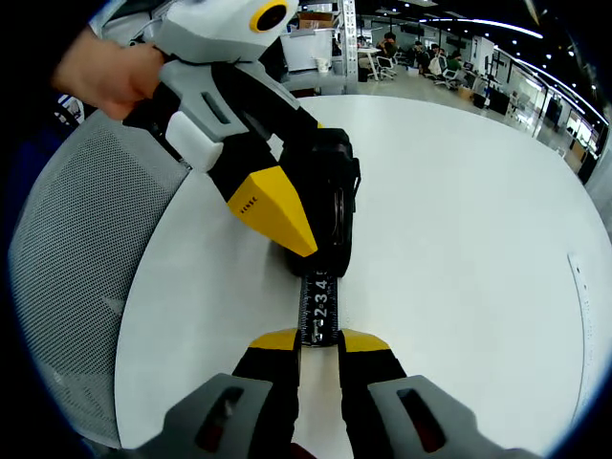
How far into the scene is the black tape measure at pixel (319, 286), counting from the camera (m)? 0.12 meters.
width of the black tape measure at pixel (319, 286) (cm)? 2 centimeters.
